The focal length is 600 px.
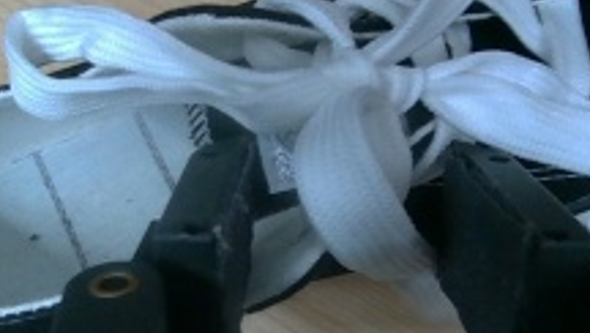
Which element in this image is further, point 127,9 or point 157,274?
point 127,9

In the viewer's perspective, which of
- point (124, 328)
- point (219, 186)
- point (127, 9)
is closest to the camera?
point (124, 328)

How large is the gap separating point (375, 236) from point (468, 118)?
0.029 metres

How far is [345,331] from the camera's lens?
6.37 inches

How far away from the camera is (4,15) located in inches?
7.57

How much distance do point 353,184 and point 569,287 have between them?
0.034 metres

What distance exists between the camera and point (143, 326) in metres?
0.064

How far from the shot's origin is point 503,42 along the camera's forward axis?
0.124m

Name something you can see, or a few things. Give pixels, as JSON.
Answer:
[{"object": "black-and-white sneaker", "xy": [121, 206]}, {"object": "white laces", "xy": [367, 94]}]

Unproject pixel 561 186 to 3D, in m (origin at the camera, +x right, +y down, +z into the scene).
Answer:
(0.055, 0.004, 0.122)

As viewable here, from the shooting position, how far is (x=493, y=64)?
10.9cm

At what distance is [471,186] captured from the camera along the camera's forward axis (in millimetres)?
89

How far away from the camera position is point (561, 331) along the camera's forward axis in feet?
0.247

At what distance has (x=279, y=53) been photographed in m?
0.118

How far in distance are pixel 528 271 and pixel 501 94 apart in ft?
0.134

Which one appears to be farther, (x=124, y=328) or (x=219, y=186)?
(x=219, y=186)

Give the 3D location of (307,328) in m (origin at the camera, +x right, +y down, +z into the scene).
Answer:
(0.003, 0.044, 0.162)

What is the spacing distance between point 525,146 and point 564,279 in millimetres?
38
